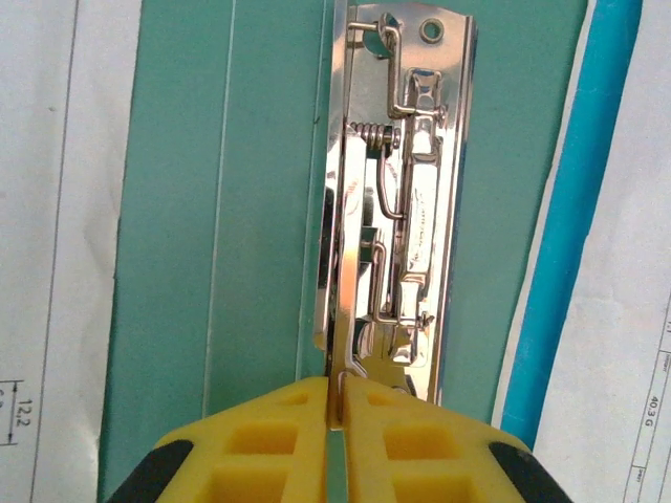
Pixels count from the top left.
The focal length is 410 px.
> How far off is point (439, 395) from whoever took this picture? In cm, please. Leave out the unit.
9.8
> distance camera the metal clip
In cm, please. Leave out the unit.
9.5
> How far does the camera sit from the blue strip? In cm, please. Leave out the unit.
10.7
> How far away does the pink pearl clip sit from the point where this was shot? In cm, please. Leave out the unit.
No pink pearl clip in this image.
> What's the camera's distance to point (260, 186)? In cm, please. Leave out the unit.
9.3
